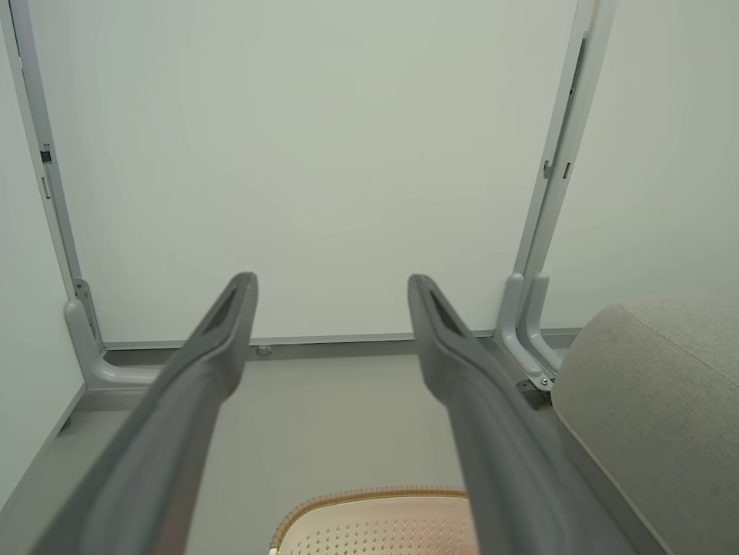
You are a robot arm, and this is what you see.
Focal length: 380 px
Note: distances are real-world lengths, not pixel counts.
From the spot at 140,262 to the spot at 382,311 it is 21.1 in.
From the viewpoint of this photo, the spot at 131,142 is 24.2 in away.
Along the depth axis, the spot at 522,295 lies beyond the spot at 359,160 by 8.9 in.
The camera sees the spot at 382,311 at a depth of 35.2 in.
